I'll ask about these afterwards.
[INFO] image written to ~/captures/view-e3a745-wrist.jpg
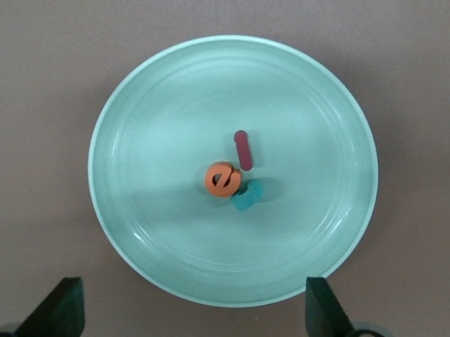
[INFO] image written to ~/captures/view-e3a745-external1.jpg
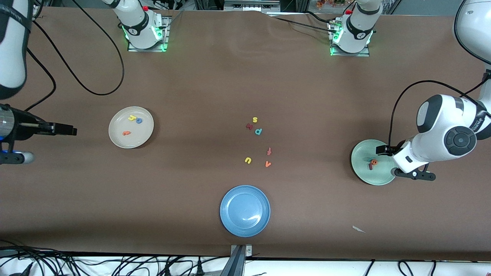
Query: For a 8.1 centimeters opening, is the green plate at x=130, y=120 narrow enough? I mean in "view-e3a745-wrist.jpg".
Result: no
